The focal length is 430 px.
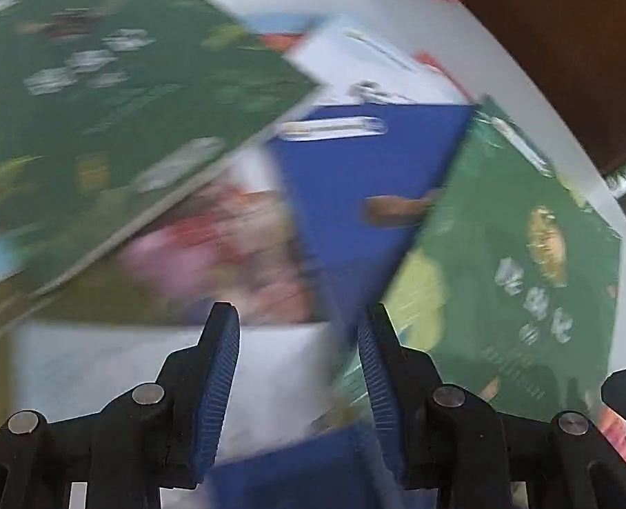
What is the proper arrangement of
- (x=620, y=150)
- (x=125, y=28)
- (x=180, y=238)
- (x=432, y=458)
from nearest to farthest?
1. (x=432, y=458)
2. (x=180, y=238)
3. (x=125, y=28)
4. (x=620, y=150)

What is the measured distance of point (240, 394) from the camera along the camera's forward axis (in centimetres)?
16.5

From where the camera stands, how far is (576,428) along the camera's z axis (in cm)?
6.7

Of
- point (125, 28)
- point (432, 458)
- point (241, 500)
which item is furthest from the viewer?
point (125, 28)

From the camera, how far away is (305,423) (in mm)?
166

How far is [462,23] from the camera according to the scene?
352mm

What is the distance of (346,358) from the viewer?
18.1cm

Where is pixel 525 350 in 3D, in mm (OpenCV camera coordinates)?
(111, 53, 198)

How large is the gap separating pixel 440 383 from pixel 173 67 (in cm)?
19.9

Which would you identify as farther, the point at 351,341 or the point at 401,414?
the point at 351,341

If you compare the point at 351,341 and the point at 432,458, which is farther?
the point at 351,341

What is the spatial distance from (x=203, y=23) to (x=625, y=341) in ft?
1.265

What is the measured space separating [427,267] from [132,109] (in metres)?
0.163

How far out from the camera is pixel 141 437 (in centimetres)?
6.9

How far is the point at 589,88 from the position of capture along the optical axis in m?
0.333

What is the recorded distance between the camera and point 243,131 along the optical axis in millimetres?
192

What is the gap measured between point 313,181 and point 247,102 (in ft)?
0.170

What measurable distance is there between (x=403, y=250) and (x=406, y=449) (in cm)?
14.0

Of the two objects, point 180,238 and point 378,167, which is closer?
point 180,238

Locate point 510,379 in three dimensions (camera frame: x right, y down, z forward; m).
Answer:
(0.097, 0.064, 0.186)

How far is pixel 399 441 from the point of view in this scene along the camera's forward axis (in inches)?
3.02

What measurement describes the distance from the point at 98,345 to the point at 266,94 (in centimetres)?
14.4

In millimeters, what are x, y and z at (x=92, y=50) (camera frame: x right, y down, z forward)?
(-126, -114, 196)
